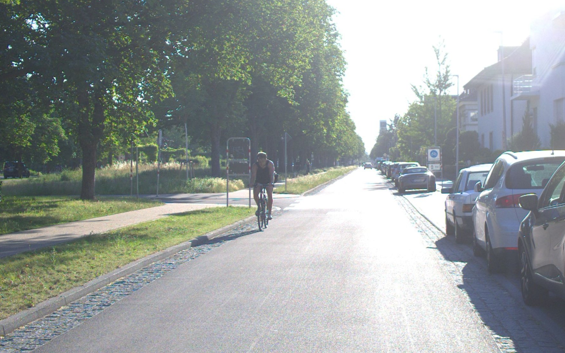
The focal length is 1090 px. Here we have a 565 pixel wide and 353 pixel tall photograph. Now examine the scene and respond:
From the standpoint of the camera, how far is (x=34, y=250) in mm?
16501

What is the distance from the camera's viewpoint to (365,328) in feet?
31.7

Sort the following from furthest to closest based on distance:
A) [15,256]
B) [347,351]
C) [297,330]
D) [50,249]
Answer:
[50,249], [15,256], [297,330], [347,351]

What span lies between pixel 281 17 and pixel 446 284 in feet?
62.4

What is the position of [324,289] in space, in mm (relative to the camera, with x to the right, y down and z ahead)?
(476, 1267, 12315)

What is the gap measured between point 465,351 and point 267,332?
1750 mm

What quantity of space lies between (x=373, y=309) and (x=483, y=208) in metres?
6.10

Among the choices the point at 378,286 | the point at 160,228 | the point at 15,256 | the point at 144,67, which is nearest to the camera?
the point at 378,286

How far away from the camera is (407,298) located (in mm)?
11714

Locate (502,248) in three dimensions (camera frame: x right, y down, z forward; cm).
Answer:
(275, 90, 1367)

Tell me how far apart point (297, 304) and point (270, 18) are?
22.4m

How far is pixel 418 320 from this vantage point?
10134mm

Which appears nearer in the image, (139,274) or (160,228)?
(139,274)

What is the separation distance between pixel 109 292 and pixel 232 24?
20.9 metres

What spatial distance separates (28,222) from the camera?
73.9 feet

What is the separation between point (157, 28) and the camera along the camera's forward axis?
32.5m

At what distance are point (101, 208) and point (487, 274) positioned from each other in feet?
55.2

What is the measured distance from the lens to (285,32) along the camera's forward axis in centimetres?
3143

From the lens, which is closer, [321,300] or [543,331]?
[543,331]

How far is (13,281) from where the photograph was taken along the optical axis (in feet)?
43.0

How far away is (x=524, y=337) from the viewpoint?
371 inches

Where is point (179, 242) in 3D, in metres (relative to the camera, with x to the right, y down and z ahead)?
(-1.78, 1.14, 18.99)

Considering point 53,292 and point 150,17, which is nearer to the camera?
point 53,292
